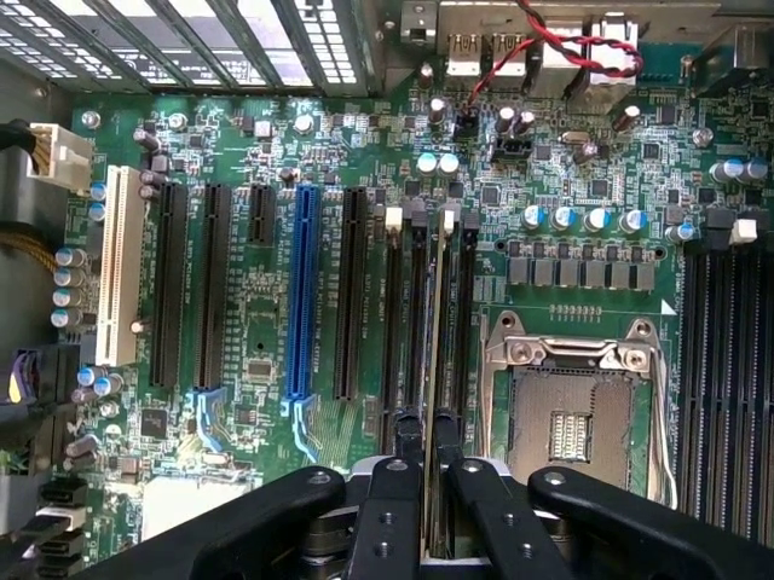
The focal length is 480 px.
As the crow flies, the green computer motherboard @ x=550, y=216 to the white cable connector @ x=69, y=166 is 21 centimetres.
